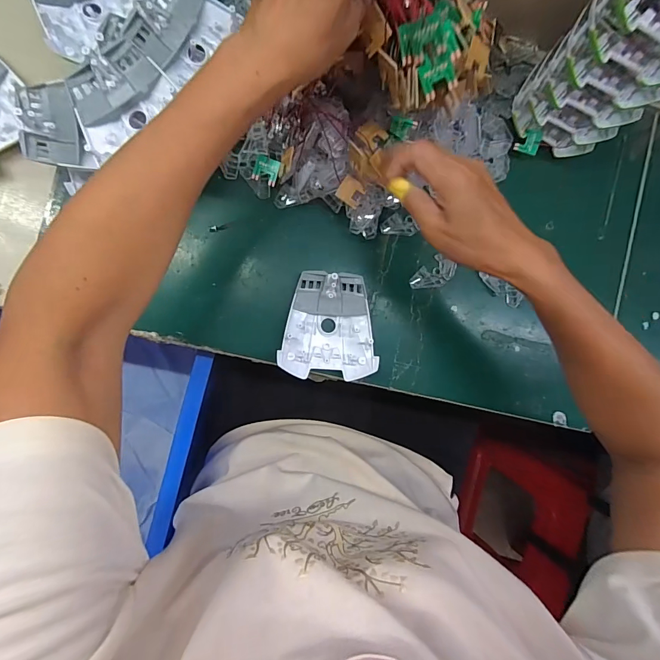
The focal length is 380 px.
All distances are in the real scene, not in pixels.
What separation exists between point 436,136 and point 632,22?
0.558 ft

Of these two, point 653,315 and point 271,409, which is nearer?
point 653,315

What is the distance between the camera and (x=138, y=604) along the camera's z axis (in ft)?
0.647

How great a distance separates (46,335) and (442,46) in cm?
32.5

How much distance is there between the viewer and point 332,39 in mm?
255

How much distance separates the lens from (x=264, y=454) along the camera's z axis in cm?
46.9

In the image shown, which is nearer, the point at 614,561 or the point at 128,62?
the point at 614,561

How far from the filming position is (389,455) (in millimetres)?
494

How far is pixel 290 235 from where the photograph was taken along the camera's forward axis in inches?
15.88

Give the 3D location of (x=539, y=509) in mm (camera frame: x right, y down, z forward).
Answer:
(453, 389, 812)

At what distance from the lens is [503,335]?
43.2 cm

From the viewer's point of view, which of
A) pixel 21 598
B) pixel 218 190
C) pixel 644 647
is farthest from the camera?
pixel 218 190

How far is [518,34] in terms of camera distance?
0.432 meters

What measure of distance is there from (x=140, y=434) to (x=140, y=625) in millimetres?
623

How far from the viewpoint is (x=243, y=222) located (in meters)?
0.396

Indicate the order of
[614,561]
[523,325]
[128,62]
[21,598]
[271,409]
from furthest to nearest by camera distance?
1. [271,409]
2. [523,325]
3. [128,62]
4. [614,561]
5. [21,598]

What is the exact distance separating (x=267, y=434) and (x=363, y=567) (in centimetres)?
23.7

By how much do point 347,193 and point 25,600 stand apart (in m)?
0.362

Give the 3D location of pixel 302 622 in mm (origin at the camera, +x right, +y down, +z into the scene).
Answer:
(-16, 171, 219)

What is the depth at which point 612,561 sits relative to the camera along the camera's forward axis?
254 mm

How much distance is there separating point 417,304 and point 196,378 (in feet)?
0.881

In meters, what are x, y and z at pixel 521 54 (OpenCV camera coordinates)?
(0.220, -0.317, 0.433)

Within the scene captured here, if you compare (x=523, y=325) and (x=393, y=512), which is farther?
(x=523, y=325)
